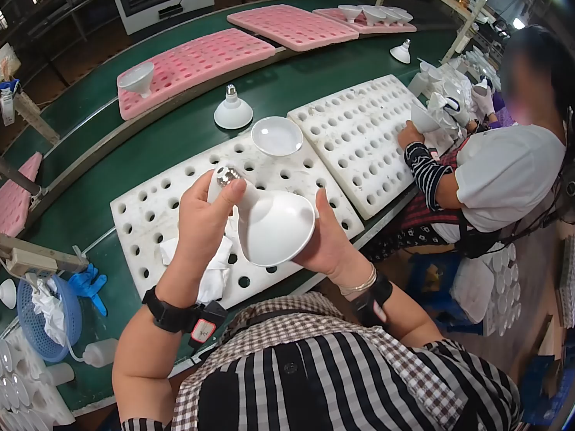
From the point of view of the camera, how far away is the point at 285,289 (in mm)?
534

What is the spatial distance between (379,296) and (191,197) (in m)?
0.284

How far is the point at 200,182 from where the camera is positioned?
26.0 centimetres

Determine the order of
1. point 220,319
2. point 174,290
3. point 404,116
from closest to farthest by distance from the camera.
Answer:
1. point 174,290
2. point 220,319
3. point 404,116

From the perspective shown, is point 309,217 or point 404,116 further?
point 404,116

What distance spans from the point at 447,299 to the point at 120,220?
1.323 meters

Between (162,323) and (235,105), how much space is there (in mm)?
574

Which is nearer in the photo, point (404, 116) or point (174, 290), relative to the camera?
point (174, 290)

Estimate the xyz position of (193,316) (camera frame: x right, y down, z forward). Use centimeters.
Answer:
(-11.5, 12.7, 26.0)

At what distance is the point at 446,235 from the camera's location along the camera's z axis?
57.6 cm

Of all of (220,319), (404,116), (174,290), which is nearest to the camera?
(174,290)

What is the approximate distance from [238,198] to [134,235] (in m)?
0.395

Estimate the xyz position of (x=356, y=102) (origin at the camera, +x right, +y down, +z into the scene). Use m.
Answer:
(0.232, -0.368, 0.697)

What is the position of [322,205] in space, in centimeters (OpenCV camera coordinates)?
(4.4, -1.2, 29.7)

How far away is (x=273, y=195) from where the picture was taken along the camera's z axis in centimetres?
29.6

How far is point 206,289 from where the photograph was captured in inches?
17.49

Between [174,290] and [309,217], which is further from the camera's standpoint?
[309,217]

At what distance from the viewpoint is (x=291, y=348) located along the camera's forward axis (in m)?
0.216

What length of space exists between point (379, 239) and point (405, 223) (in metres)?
0.264

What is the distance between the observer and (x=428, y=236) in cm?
65.9

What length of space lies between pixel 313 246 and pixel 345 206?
273 millimetres

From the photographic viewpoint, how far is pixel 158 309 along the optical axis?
0.781ft

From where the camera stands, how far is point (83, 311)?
43.6 centimetres
